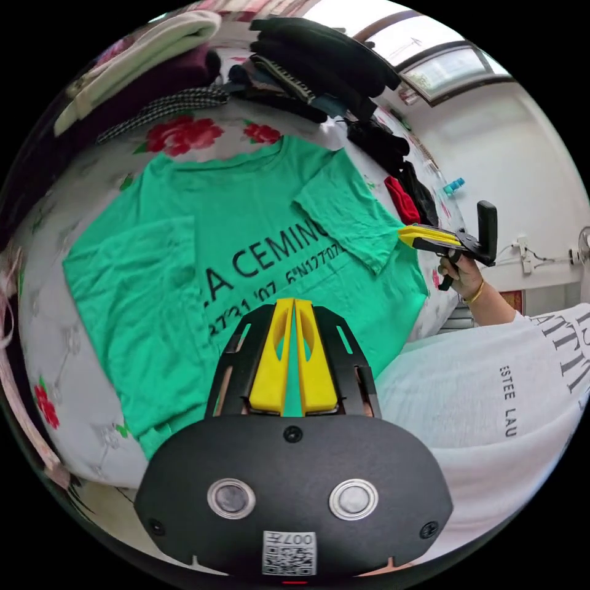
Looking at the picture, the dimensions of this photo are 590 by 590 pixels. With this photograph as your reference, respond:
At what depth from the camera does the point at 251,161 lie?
237 mm

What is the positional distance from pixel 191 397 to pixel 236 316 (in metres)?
0.12

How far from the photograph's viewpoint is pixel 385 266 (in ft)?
1.18

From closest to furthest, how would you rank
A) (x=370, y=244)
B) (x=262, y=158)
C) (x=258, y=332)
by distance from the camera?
(x=258, y=332), (x=262, y=158), (x=370, y=244)

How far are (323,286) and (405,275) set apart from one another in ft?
0.90

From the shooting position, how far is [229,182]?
0.717ft

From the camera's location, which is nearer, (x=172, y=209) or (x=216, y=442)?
(x=216, y=442)

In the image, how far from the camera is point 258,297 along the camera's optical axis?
22.9 cm

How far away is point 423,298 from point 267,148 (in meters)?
0.54

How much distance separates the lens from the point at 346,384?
0.07 m

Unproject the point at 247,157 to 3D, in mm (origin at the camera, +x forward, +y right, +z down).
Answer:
(232, -86, -248)

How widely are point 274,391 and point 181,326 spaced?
0.17 meters

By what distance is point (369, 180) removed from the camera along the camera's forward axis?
1.319ft

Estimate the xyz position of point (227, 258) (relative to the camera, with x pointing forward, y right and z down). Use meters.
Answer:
(0.214, -0.093, -0.056)

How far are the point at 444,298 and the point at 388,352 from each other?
538 millimetres

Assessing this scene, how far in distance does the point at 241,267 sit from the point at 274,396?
0.626ft

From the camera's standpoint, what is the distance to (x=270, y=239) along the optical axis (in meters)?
0.24

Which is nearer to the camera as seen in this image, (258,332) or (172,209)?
(258,332)

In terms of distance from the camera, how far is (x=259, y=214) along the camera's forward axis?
0.782ft

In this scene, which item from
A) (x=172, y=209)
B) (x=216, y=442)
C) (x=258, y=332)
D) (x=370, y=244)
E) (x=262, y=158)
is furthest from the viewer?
(x=370, y=244)

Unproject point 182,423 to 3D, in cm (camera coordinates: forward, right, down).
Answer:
(15.3, -14.2, 15.0)

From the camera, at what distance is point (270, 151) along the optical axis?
251 mm

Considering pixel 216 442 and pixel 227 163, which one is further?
pixel 227 163
